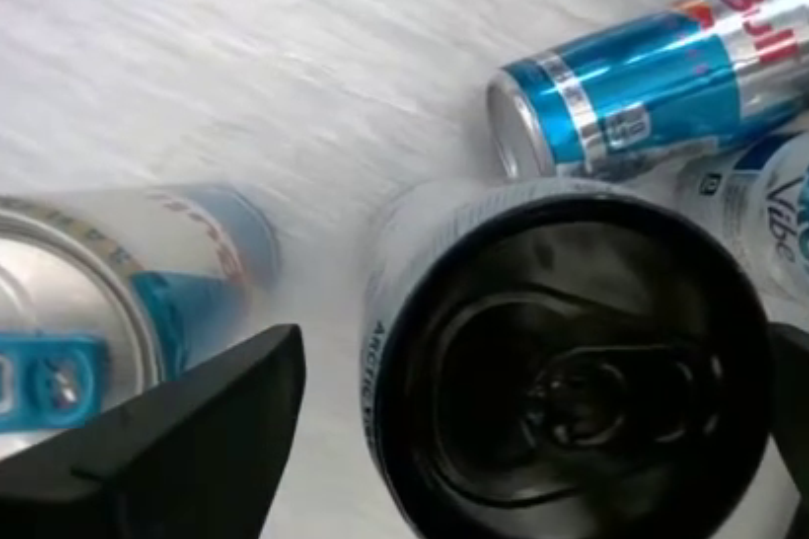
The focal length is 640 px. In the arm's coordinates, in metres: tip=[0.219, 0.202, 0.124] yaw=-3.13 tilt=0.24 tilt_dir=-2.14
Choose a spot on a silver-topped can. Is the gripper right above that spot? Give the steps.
Silver-topped can: at (42, 303)
Where the gripper would land: (539, 356)
Gap right in the image ≈ -0.077 m
Gap up in the image ≈ 0.012 m
Image right, in the arm's axes = (cos(yaw), sin(yaw)) = (cos(-3.13), sin(-3.13)) = (-1.000, -0.012)
Image up, in the arm's axes = (-sin(yaw), cos(yaw)) = (0.012, -1.000)
Move = gap right * image right + gap up * image up = -0.077 * (-1.000, -0.012) + 0.012 * (0.012, -1.000) = (0.077, -0.011) m
Target = tip + move = (0.219, 0.202) + (0.077, -0.011) = (0.296, 0.191) m
Distance to move = sqrt(0.077^2 + (-0.011)^2) = 0.078 m
Lined up (within 0.02 m)? 0.078 >= 0.02, so no
